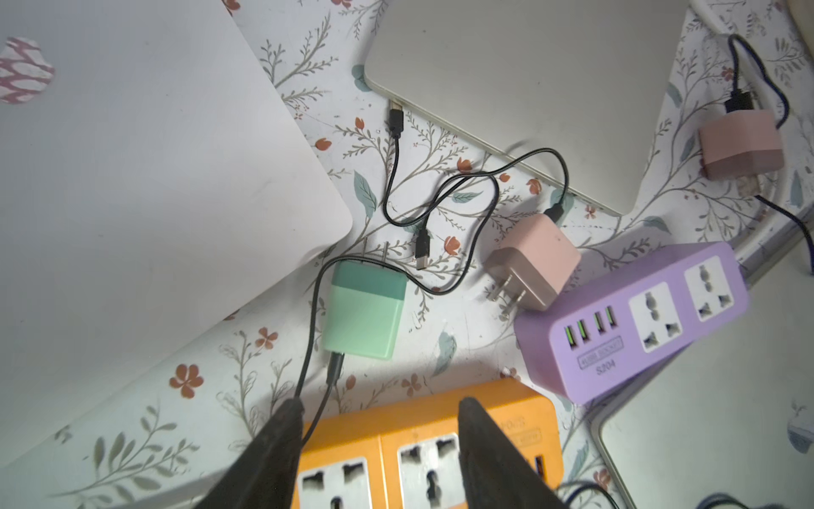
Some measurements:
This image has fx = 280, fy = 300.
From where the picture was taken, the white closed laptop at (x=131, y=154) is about 5.6 inches away.
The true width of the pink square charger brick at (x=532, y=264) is 1.9 inches.
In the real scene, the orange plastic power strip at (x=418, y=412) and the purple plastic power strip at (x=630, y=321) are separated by 5.5 inches, point to point.
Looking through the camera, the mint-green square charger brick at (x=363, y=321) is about 6.1 inches away.
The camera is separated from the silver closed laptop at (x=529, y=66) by 7.2 inches.
